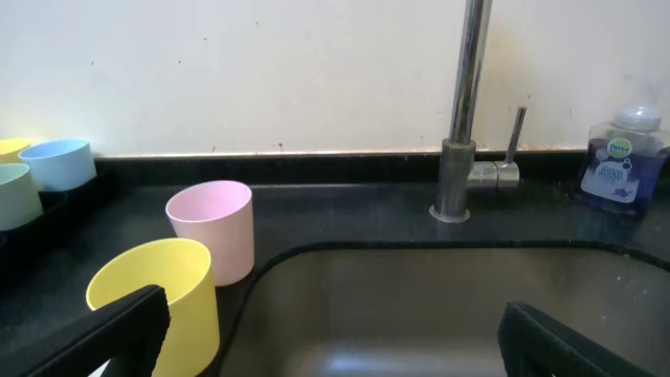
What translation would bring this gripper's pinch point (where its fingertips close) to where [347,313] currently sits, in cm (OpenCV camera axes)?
(1.4, 9.3, 26.1)

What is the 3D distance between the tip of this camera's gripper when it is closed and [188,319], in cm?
15.9

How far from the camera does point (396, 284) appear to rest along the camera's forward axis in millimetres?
359

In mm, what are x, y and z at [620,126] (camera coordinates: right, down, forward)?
(326, -75, 386)

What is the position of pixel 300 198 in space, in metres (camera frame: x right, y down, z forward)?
(-0.043, 0.009, 0.462)

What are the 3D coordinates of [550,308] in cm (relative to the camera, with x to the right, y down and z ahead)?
(22.2, 11.9, 34.8)

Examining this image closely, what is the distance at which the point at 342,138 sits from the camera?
0.487 m

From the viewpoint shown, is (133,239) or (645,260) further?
(133,239)

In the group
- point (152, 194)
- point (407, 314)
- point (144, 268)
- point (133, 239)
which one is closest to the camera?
point (144, 268)

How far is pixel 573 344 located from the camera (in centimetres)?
7.2

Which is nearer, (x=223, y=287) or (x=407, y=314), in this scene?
(x=223, y=287)

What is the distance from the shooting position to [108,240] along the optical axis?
0.400 metres

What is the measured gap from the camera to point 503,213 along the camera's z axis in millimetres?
406

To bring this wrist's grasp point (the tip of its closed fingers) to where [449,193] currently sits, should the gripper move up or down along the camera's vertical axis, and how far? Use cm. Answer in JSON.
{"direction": "up", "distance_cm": 3.3}

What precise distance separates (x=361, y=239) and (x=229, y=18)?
1.035 ft

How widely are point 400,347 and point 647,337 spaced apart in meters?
0.212

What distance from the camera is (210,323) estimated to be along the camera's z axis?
0.796ft

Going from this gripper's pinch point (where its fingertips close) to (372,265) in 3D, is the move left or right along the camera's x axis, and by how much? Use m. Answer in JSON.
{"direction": "right", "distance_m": 0.041}

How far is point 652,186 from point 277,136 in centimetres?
46.1

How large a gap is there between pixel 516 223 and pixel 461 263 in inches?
3.43

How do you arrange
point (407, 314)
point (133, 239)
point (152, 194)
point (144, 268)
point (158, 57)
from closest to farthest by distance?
point (144, 268), point (407, 314), point (133, 239), point (158, 57), point (152, 194)

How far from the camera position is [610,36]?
0.417 metres

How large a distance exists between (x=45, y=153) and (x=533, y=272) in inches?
24.58

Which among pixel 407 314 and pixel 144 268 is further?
pixel 407 314

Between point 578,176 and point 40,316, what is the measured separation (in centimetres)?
60.5

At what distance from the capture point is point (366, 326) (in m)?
0.351

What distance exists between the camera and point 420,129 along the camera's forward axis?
47.5 cm
